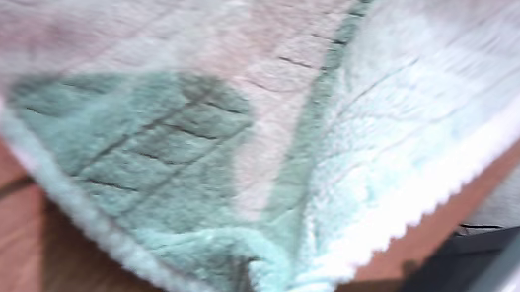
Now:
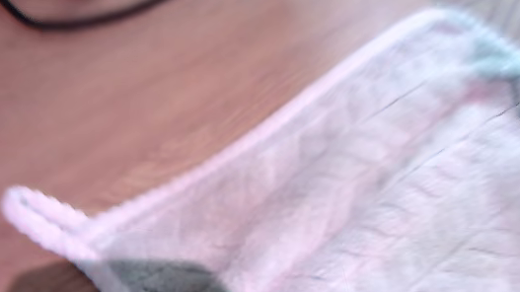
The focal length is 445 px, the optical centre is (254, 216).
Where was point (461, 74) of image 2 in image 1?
out of view
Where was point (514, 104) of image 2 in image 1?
out of view
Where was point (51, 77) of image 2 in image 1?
out of view
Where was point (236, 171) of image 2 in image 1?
out of view
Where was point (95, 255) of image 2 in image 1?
out of view
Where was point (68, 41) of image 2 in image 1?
out of view
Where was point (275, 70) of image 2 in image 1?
out of view
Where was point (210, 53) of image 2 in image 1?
out of view
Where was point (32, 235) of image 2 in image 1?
out of view
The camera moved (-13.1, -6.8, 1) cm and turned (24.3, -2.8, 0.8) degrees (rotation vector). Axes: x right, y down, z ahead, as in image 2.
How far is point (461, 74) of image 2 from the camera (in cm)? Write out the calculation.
In image 1: out of view, so can't triangulate
Depth by eye: about 26.9 cm
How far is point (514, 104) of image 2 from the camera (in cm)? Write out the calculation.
In image 1: out of view, so can't triangulate
Depth by eye: about 26.3 cm
